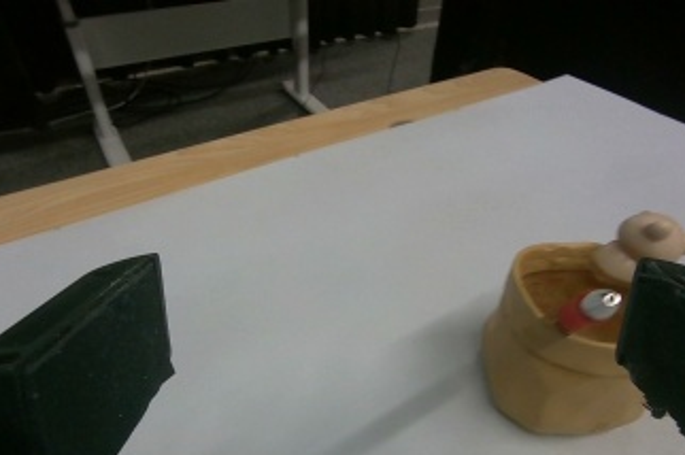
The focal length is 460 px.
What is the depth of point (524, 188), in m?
0.399
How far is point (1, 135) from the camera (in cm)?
165.7
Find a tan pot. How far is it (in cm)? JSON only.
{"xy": [562, 390], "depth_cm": 20.4}
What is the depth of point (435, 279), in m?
0.314
